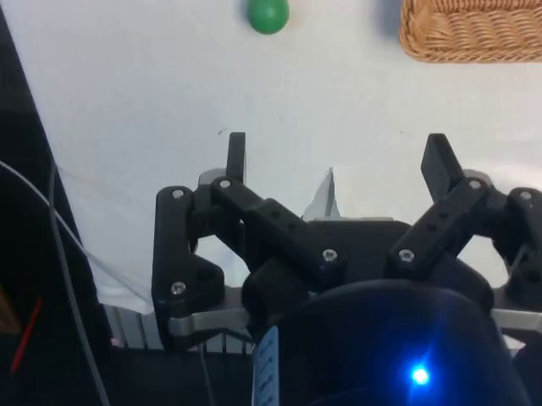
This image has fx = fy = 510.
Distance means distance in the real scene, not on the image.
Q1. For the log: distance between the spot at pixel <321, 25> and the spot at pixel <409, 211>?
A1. Around 309 millimetres.

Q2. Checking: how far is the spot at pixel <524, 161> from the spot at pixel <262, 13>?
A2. Around 396 millimetres.

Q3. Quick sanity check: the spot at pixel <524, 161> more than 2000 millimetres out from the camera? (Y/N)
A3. N.

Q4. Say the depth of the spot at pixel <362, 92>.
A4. Around 601 millimetres.

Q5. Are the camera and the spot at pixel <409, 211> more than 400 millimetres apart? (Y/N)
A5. Y.

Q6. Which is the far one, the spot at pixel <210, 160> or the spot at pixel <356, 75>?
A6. The spot at pixel <210, 160>.

